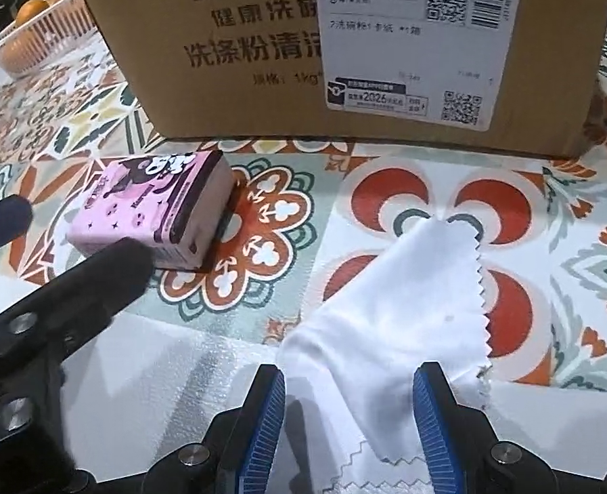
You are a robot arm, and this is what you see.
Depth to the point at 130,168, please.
7.4 inches
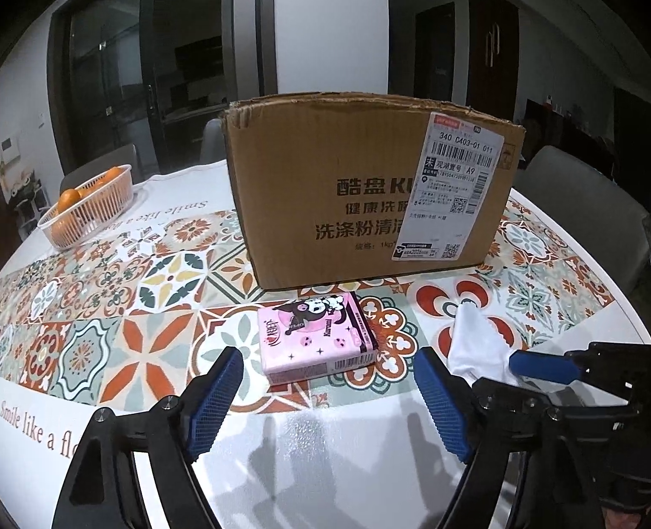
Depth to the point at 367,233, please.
7.7 inches
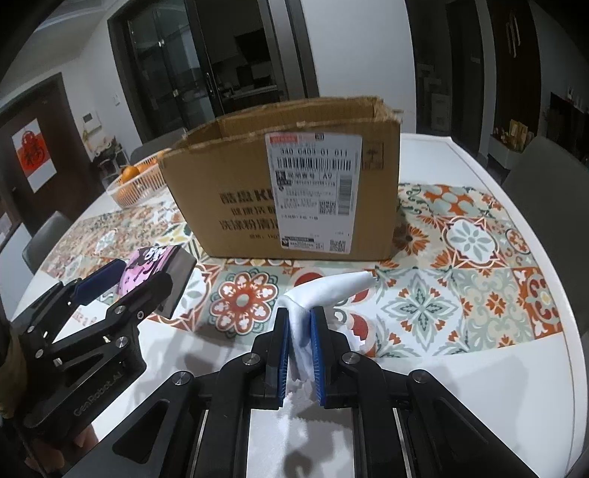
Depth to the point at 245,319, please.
8.5 inches
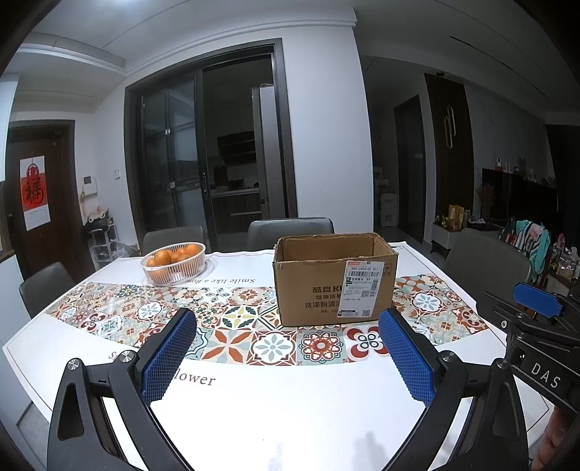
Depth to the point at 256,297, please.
22.4 inches
